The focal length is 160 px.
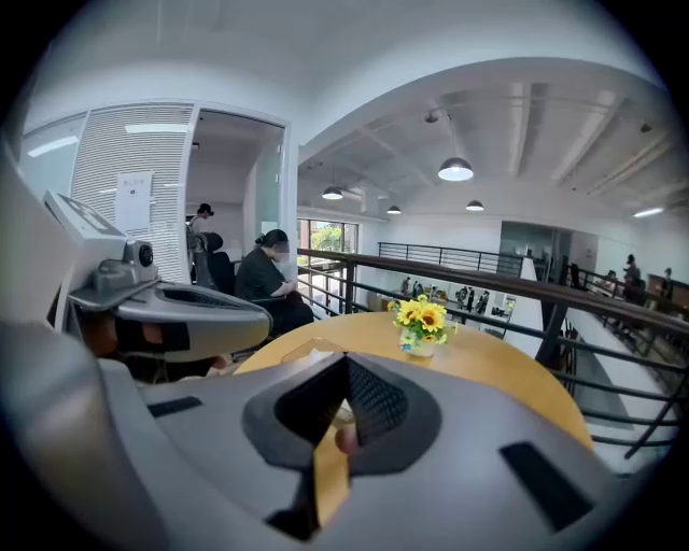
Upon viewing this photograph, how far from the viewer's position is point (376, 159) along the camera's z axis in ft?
11.495

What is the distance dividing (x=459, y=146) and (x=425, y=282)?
4743 mm

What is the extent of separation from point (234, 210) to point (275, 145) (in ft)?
7.522

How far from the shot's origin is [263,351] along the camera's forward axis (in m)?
0.438

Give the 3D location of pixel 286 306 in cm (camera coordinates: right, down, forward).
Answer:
(-41.8, 24.4, 113.0)

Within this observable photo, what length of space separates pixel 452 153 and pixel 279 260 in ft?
13.917

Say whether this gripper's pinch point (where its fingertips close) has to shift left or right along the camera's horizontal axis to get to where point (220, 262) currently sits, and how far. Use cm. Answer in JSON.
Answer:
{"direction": "left", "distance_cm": 91.2}

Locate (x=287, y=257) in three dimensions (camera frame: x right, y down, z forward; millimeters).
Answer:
(-470, -125, 1307)

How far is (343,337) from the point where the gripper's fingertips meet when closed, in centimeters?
47.8

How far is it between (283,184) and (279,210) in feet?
0.814

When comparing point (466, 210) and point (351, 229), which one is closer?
point (466, 210)

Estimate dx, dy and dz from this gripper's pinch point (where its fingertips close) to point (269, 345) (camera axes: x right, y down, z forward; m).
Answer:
(-0.232, 0.182, 0.360)

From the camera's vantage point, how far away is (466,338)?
50.6 cm

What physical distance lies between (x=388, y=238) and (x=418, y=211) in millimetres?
1569

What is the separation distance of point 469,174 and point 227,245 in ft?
14.225

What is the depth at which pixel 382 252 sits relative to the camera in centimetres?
651.7

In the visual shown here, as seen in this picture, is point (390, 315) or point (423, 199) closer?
point (390, 315)

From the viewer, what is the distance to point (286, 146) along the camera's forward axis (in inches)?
49.50

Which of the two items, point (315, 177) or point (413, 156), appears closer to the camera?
point (413, 156)

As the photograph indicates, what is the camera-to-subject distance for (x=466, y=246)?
421.4 centimetres

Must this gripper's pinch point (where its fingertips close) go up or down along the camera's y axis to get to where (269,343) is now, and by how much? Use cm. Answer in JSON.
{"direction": "down", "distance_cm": 17.9}

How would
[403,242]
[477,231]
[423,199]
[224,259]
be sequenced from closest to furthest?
[224,259] < [477,231] < [423,199] < [403,242]

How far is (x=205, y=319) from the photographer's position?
78 mm

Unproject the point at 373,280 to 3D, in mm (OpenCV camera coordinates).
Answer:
(1036, 276, 5811)

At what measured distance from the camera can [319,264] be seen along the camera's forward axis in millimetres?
5253

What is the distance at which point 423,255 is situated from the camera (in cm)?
535.1

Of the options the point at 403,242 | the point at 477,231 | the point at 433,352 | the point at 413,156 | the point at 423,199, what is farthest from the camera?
the point at 403,242
